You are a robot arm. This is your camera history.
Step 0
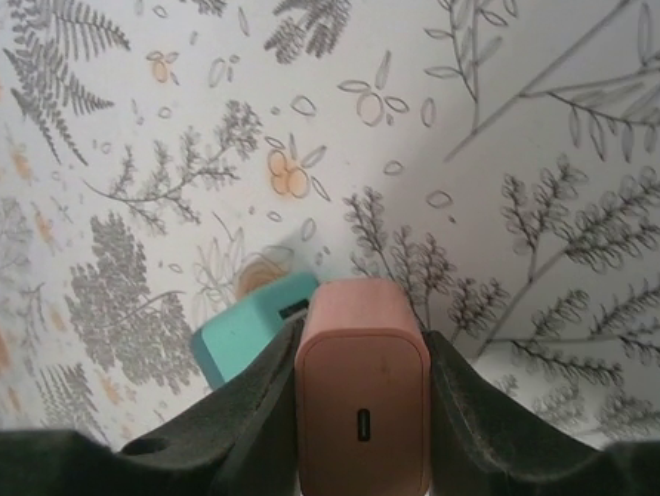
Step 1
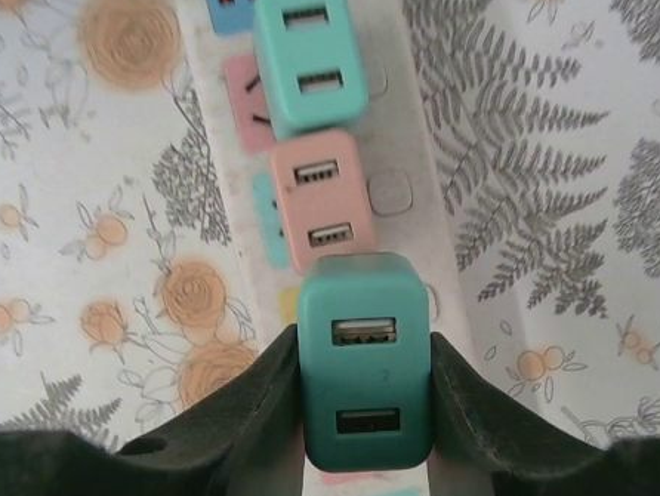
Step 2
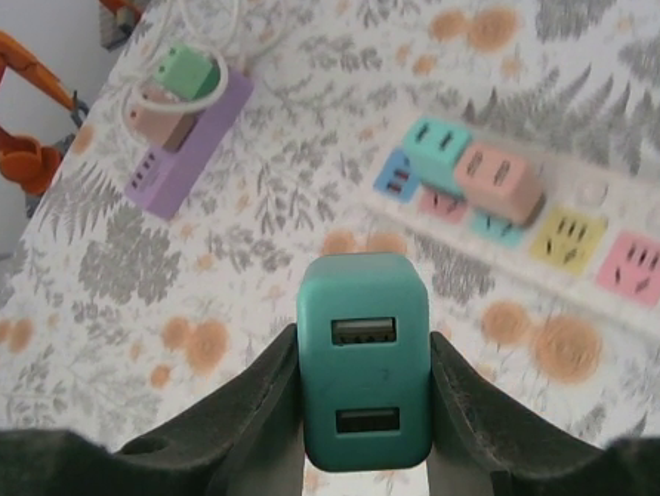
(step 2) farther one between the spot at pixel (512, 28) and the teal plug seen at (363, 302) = the spot at pixel (512, 28)
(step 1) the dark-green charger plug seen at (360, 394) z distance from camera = 11.4 cm
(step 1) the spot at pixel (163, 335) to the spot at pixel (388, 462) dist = 15.5 cm
